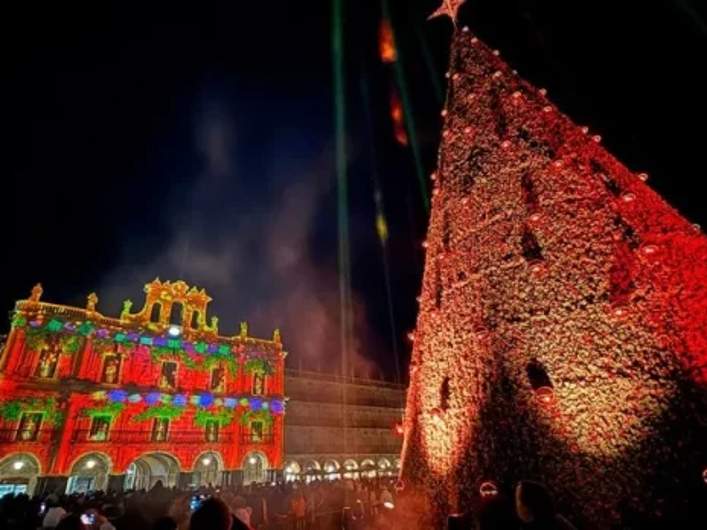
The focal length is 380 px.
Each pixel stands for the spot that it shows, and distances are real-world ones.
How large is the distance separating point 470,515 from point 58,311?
2858 cm

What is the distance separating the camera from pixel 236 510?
22.9 ft

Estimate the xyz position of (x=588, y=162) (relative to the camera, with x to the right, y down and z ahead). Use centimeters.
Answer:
(292, -127, 482)

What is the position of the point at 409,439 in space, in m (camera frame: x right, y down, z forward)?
(0.73, 2.31, 5.11)

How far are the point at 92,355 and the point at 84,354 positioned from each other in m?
0.43

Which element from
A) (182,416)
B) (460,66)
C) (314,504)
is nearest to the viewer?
(460,66)

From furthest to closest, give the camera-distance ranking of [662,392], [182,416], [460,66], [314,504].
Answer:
[182,416] → [314,504] → [460,66] → [662,392]

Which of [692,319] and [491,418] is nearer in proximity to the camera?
[692,319]

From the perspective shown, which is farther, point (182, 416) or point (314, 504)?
point (182, 416)

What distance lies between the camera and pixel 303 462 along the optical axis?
3365cm

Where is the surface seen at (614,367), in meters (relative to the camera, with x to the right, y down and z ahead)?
(2.46, 0.97, 3.66)

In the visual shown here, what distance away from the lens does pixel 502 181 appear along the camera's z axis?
5.16m

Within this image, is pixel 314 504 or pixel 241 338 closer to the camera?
pixel 314 504

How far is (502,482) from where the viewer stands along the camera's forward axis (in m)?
3.95

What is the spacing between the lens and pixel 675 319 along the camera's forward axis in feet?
11.8

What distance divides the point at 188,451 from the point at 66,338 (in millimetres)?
10631

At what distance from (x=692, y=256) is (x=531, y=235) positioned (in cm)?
153

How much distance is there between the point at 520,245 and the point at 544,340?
118 cm

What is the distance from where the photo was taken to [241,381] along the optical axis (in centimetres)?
2916

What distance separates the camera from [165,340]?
88.2 feet

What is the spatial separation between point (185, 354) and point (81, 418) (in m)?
6.83

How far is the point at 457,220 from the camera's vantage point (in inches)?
215

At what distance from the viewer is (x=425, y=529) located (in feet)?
14.4
